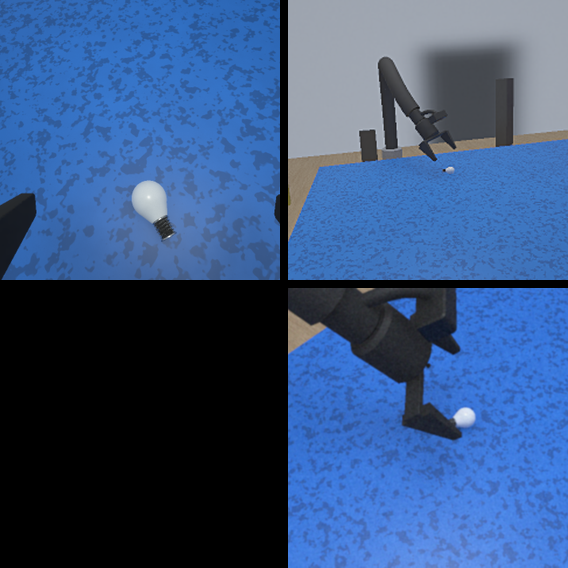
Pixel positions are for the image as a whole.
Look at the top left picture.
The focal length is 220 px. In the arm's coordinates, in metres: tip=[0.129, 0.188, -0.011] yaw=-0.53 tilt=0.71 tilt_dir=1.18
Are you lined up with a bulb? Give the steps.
Bulb: pixel (153, 206)
Spot straight below the gripper: (156, 216)
Offset right in the picture ~ -0.002 m
Offset up in the picture ~ 0.006 m
Picture right, in the arm's axes = (cos(yaw), sin(yaw)) = (cos(-0.53), sin(-0.53)) = (0.863, -0.506)
Picture up, in the arm's axes = (-sin(yaw), cos(yaw)) = (0.506, 0.863)
Move = offset right * picture right + offset up * picture up = -0.002 * (0.863, -0.506) + 0.006 * (0.506, 0.863) = (0.001, 0.006) m
New position = tip + move = (0.129, 0.188) + (0.001, 0.006) = (0.130, 0.194) m
Distance to move = sqrt(0.001**2 + 0.006**2) = 0.006 m
Lined up (within 0.02 m)? 0.006 < 0.02, so yes
